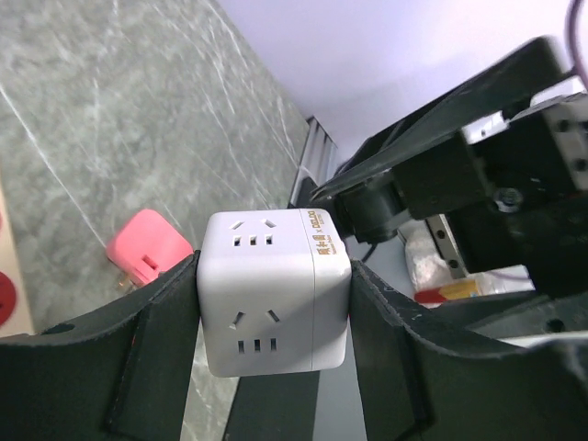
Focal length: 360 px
the white cube socket near <274, 289> grasp width: 5.5 centimeters
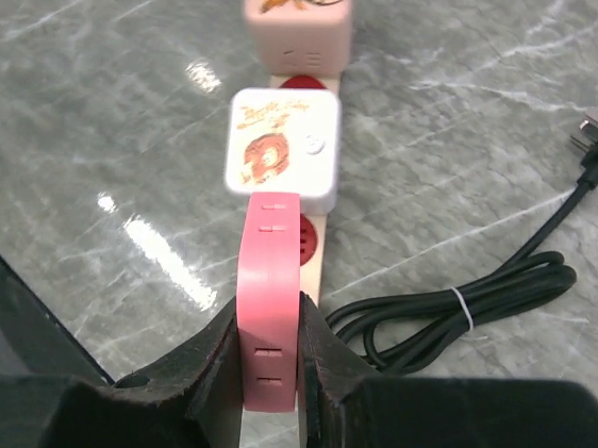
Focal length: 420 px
the pink plug near <267, 282> grasp width: 1.6 centimeters
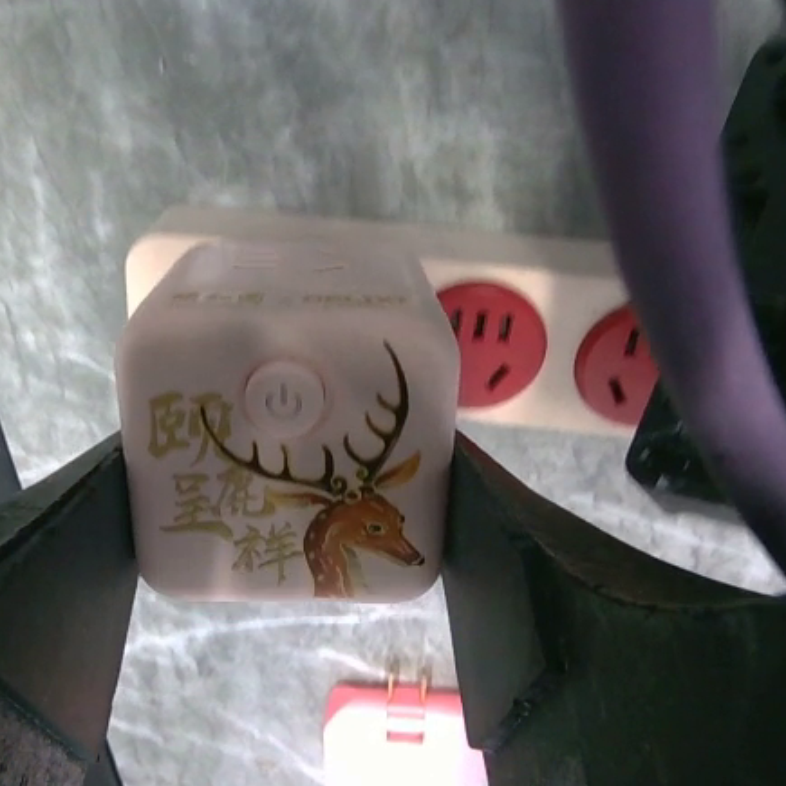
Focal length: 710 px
the white cube plug near <268, 519> grasp width: 5.5 centimeters
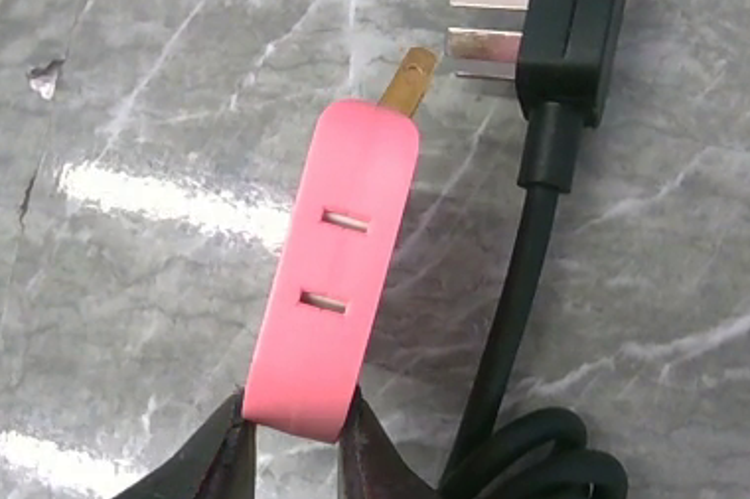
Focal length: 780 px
the flat pink plug near <338, 245> grasp width: 1.6 centimeters
